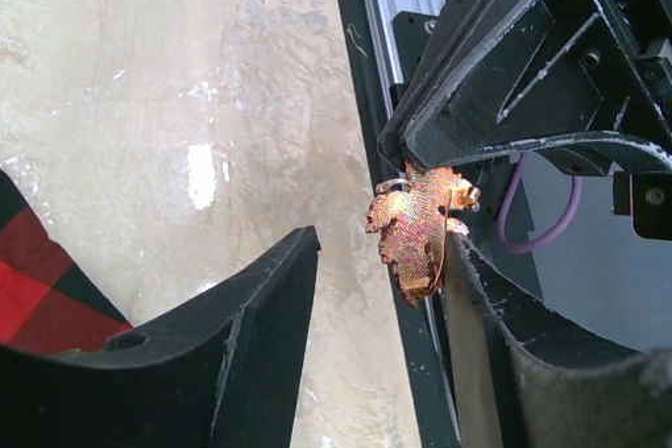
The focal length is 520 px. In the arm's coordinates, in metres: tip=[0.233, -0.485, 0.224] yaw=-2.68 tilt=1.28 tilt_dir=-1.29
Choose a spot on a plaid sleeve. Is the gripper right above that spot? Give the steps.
Plaid sleeve: at (38, 306)
Where the gripper would land: (378, 240)
Gap right in the picture ≈ -0.089 m
Gap up in the picture ≈ -0.006 m
Picture right, in the arm's axes = (cos(yaw), sin(yaw)) = (cos(-2.68), sin(-2.68)) = (-0.895, -0.445)
Picture up, in the arm's axes = (-sin(yaw), cos(yaw)) = (0.445, -0.895)
Move = gap right × picture right + gap up × picture up = -0.089 × (-0.895, -0.445) + (-0.006) × (0.445, -0.895) = (0.077, 0.045) m
Target = tip + move = (0.233, -0.485) + (0.077, 0.045) = (0.310, -0.440) m
Length of the move = √(0.077² + 0.045²) = 0.089 m
Lined up (within 0.02 m)? 0.089 ≥ 0.02, so no
